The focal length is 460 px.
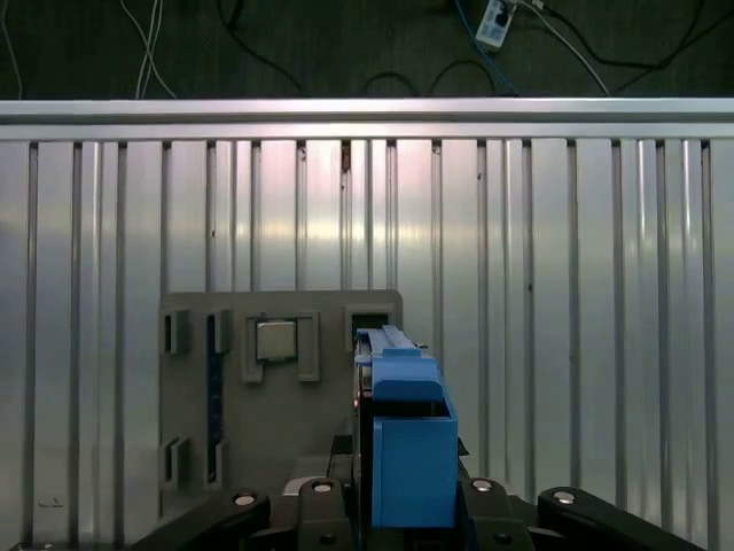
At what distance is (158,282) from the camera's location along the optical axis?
1.313 ft

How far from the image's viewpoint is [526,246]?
405 mm

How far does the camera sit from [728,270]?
0.398m

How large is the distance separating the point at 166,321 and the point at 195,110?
18.8cm

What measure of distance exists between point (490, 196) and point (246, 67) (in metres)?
1.096

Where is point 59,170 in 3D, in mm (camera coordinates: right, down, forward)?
(-274, -99, 404)

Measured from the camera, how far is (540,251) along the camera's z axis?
0.400 metres

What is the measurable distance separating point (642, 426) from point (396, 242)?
0.270m

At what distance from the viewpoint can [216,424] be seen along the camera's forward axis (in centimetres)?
38.1

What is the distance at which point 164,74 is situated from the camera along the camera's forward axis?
1.266 m

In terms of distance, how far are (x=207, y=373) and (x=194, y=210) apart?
14.4 centimetres

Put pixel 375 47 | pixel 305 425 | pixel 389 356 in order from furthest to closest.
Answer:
1. pixel 375 47
2. pixel 305 425
3. pixel 389 356

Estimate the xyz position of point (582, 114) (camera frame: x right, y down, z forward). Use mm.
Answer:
(194, -148, 402)

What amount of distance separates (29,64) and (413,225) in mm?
1445

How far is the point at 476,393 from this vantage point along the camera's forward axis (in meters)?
0.396

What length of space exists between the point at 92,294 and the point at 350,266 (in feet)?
0.754

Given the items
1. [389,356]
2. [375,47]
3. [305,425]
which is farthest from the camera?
[375,47]

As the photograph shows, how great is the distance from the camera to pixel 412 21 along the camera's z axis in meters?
1.252

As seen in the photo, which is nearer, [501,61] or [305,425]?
[305,425]

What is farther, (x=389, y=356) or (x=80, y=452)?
(x=80, y=452)

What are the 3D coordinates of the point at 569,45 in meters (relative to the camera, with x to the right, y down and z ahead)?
(0.574, -0.659, 1.262)

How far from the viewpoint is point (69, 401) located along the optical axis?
0.397m

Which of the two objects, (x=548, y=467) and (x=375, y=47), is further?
(x=375, y=47)
